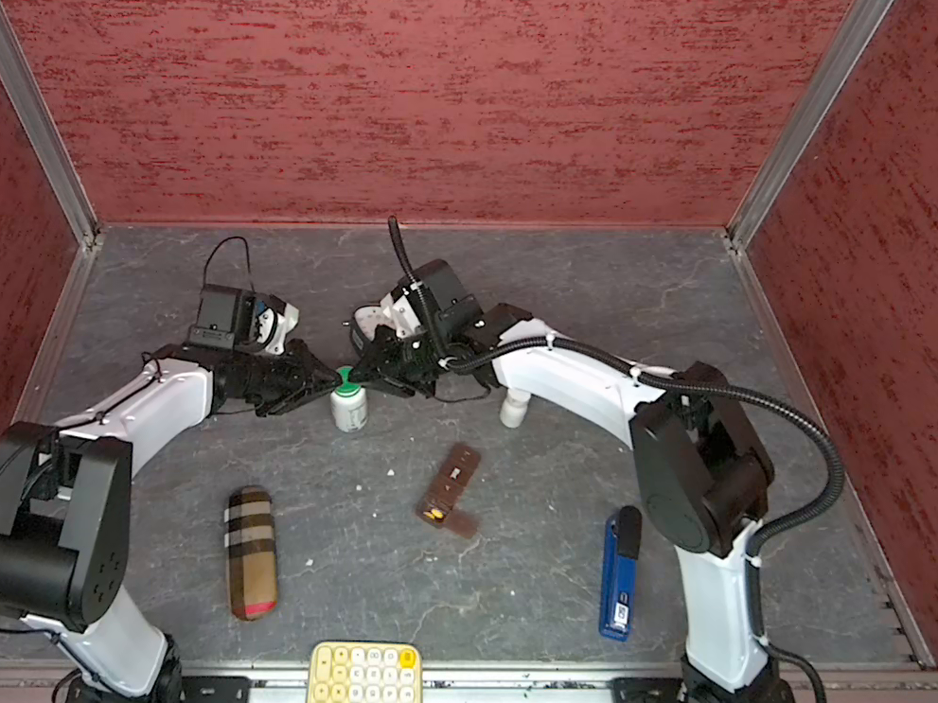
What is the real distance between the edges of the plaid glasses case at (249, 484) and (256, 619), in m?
0.162
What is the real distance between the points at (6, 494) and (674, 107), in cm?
101.9
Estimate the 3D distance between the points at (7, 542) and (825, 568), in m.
0.926
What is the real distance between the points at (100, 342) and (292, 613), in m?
0.527
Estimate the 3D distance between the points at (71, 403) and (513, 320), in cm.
69.4
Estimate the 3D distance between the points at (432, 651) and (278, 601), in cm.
19.2
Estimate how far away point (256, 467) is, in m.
0.950
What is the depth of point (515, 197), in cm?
121.9
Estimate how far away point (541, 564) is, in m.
0.870
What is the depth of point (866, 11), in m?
0.926
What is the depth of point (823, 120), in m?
1.050
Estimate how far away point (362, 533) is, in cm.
89.3
